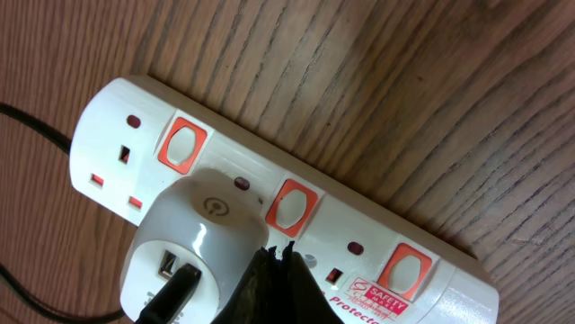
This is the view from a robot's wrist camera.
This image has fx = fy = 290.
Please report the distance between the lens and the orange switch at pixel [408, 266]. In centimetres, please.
12.0 centimetres, roughly.
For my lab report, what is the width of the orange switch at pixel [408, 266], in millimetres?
Something like 16 millimetres.
